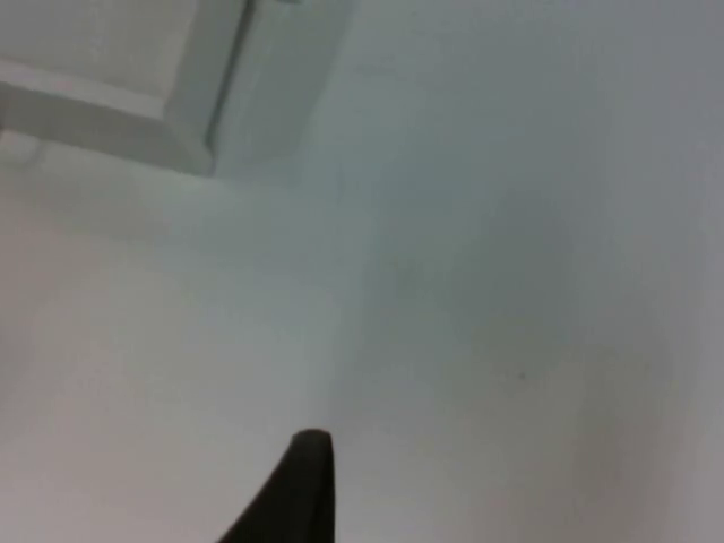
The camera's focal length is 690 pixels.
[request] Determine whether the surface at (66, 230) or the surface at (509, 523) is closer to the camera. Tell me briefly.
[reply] I'd say the surface at (509, 523).
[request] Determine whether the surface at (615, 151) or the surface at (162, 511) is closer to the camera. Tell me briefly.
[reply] I'd say the surface at (162, 511).
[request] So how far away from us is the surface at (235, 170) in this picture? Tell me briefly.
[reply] Depth: 39.9 centimetres.
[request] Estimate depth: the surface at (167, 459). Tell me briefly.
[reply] Its depth is about 34.8 centimetres.
